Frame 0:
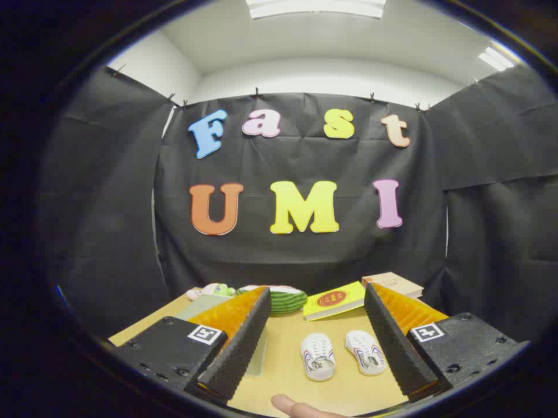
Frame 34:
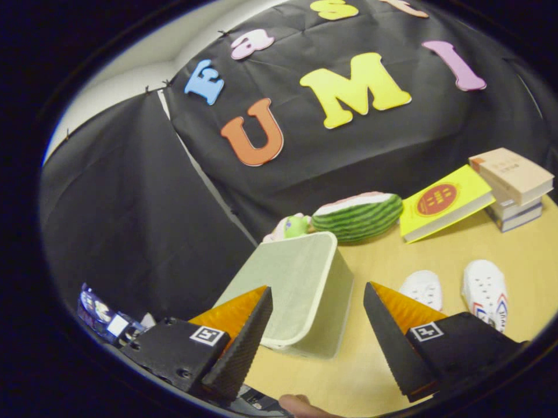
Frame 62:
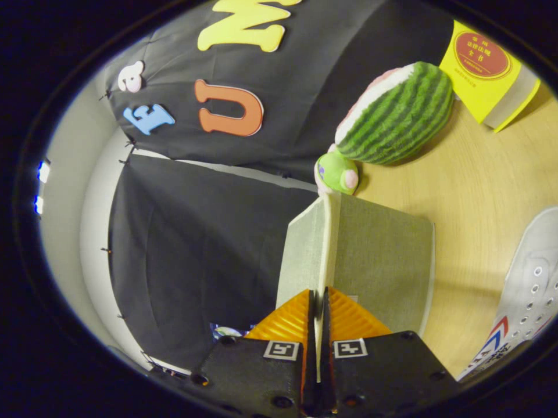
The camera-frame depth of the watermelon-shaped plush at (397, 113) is 19.2cm.
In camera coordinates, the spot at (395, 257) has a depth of 16.0cm.
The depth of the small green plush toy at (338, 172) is 42.8cm.
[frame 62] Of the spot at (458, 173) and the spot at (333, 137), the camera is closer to the spot at (458, 173).
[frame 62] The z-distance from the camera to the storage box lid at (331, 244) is 14.3cm.
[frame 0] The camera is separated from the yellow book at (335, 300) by 64.1cm.
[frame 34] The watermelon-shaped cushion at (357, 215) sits 48.0cm from the camera.
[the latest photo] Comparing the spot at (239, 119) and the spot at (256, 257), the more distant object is the spot at (256, 257).
